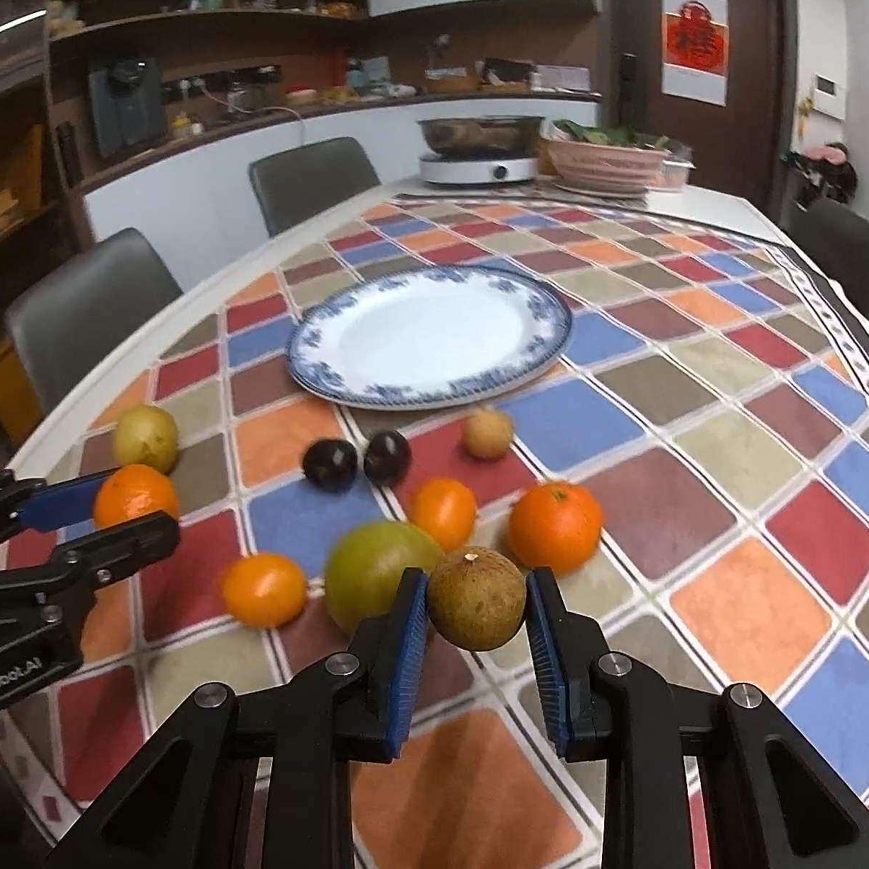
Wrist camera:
Is it correct to say that the small tan fruit at (488, 434) sits farther from the camera than the green apple?
yes

If they were exactly equal in size, which would fill more of the frame: the small tan fruit at (488, 434) or the small brown fruit at (476, 597)?
the small brown fruit

